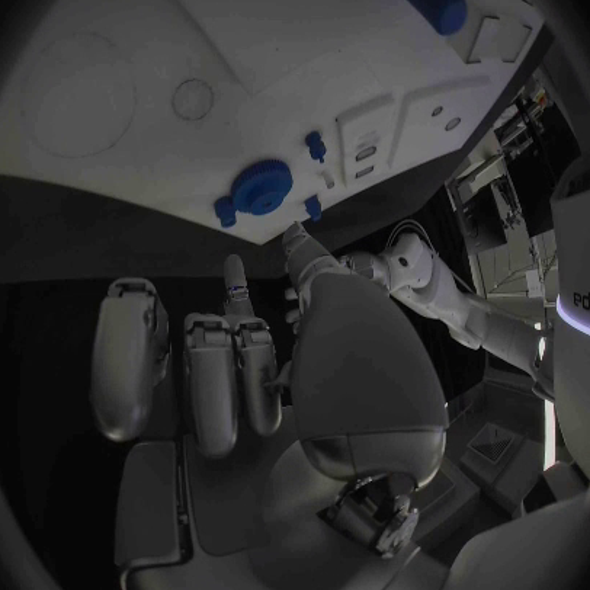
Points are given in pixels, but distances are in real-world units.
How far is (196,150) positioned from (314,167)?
12.2cm

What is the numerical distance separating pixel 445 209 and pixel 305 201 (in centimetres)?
143.1

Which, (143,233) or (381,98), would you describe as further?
(143,233)

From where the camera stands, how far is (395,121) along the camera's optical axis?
0.15m

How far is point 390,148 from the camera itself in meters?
0.19

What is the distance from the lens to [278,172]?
156 mm

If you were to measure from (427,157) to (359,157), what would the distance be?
148mm

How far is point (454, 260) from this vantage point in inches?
43.76

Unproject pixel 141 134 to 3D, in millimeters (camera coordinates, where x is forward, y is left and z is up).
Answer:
(76, 87, 75)

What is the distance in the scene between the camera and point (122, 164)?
3.27 inches

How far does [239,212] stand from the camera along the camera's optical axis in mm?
213

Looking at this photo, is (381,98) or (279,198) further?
(279,198)

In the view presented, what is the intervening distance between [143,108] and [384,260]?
0.36m

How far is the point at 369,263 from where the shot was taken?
1.056ft

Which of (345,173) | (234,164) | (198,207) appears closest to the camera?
(234,164)

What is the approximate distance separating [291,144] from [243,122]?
50mm

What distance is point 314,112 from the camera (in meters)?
0.12

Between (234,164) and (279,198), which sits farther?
(279,198)

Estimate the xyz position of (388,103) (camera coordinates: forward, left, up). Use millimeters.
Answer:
(121, -79, 124)

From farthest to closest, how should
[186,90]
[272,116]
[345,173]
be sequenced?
[345,173] → [272,116] → [186,90]

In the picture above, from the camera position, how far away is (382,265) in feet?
1.09

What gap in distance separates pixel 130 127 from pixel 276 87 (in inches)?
3.40

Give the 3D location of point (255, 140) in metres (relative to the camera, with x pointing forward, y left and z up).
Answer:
(0.126, 0.029, 0.092)
